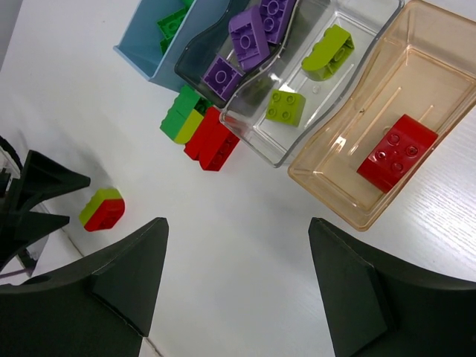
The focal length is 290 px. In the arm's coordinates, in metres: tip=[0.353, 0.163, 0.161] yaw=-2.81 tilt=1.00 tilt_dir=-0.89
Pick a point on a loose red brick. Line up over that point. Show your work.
Loose red brick: pixel (212, 141)
Going straight down, the gripper lands at: (317, 210)
Error right in the image ≈ -0.107 m
Error up in the image ≈ 0.076 m
Image right, in the arm's axes = (cos(yaw), sin(yaw)) = (cos(-2.81), sin(-2.81)) = (-0.946, -0.326)
Image up, in the arm's axes = (-sin(yaw), cos(yaw)) = (0.326, -0.946)
Move = error right × image right + error up × image up = -0.107 × (-0.946, -0.326) + 0.076 × (0.326, -0.946) = (0.126, -0.037) m
Target = tip + move = (0.353, 0.163) + (0.126, -0.037) = (0.479, 0.126) m
Length of the move = √(0.126² + (-0.037)²) = 0.131 m
Lined up before moving (within 0.02 m)? 0.131 ≥ 0.02, so no
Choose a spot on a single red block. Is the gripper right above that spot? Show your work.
Single red block: pixel (396, 152)
Going straight down, the gripper lands at: (317, 210)
Error right in the image ≈ 0.075 m
Error up in the image ≈ 0.049 m
Image right, in the arm's axes = (cos(yaw), sin(yaw)) = (cos(-2.81), sin(-2.81)) = (-0.946, -0.326)
Image up, in the arm's axes = (-sin(yaw), cos(yaw)) = (0.326, -0.946)
Move = error right × image right + error up × image up = 0.075 × (-0.946, -0.326) + 0.049 × (0.326, -0.946) = (-0.055, -0.071) m
Target = tip + move = (0.353, 0.163) + (-0.055, -0.071) = (0.298, 0.092) m
Length of the move = √((-0.055)² + (-0.071)²) = 0.090 m
Lined up (within 0.02 m)? 0.090 ≥ 0.02, so no
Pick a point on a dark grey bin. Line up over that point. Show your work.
Dark grey bin: pixel (195, 59)
Going straight down, the gripper lands at: (317, 210)
Error right in the image ≈ -0.122 m
Error up in the image ≈ 0.168 m
Image right, in the arm's axes = (cos(yaw), sin(yaw)) = (cos(-2.81), sin(-2.81)) = (-0.946, -0.326)
Image up, in the arm's axes = (-sin(yaw), cos(yaw)) = (0.326, -0.946)
Move = error right × image right + error up × image up = -0.122 × (-0.946, -0.326) + 0.168 × (0.326, -0.946) = (0.170, -0.119) m
Target = tip + move = (0.353, 0.163) + (0.170, -0.119) = (0.523, 0.044) m
Length of the move = √(0.170² + (-0.119)²) = 0.208 m
Lined up before moving (within 0.02 m)? 0.208 ≥ 0.02, so no
